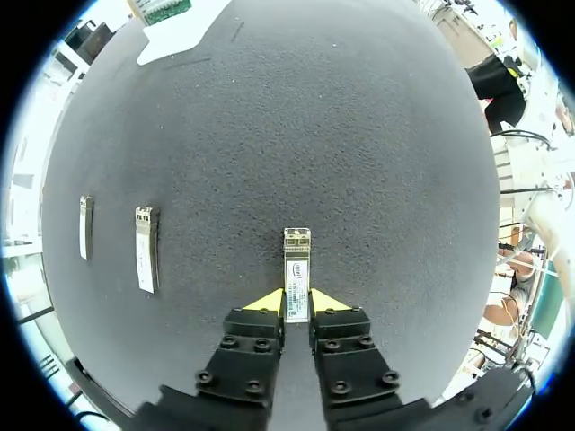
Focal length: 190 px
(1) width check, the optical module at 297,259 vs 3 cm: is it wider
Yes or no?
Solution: no
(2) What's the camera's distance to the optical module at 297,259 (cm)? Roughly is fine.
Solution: 10 cm
